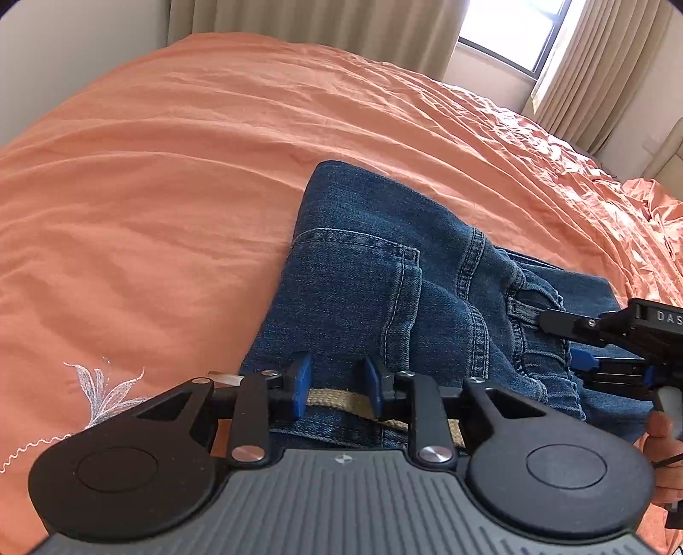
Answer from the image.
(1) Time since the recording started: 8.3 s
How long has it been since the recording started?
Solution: It has been 8.3 seconds since the recording started.
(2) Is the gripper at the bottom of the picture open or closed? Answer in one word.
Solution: Open
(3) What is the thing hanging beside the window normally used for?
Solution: Curtains are normally used to block light and give privacy.
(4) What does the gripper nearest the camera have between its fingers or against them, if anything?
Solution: Folded blue denim clothing
(5) Could you estimate how far the orange bedsheet at (170, 170) is from the camera?
Solution: 25 cm
